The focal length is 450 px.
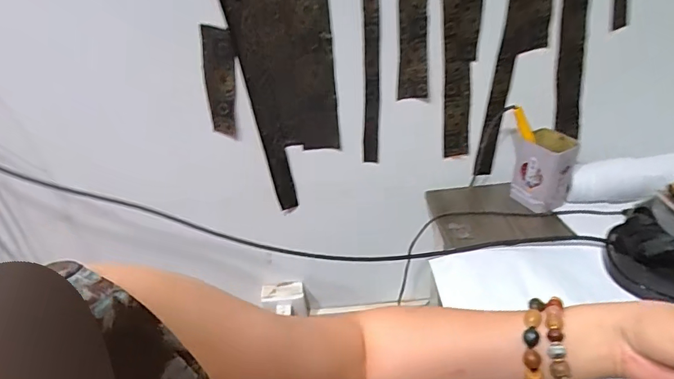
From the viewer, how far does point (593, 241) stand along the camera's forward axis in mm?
648

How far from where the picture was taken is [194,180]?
0.806 m

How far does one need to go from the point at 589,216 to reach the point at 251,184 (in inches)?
22.40

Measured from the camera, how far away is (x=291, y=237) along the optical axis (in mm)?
861

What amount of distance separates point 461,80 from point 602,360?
1.528 ft

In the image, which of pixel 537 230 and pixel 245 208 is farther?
pixel 245 208

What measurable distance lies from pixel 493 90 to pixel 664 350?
1.554 ft

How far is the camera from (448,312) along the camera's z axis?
411 mm

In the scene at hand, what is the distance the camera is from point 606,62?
27.31 inches

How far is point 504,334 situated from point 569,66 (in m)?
0.501

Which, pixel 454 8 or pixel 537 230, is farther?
pixel 537 230

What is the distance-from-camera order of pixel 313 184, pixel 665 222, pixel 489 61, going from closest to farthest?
pixel 665 222
pixel 489 61
pixel 313 184

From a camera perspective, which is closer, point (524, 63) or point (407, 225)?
point (524, 63)

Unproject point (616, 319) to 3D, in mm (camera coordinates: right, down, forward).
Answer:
(218, 101, 350)

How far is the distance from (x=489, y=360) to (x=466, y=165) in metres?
0.473

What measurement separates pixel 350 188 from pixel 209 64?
1.044 ft

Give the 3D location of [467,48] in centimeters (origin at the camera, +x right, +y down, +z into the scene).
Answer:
(19.7, -21.2, 67.8)

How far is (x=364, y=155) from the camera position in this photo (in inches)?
31.16

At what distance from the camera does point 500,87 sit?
694mm

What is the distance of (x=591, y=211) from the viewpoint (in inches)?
29.14

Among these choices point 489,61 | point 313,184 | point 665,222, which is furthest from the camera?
point 313,184

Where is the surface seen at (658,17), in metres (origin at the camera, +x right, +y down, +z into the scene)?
(0.464, -0.249, 0.650)

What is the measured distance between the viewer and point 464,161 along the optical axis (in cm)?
79.3
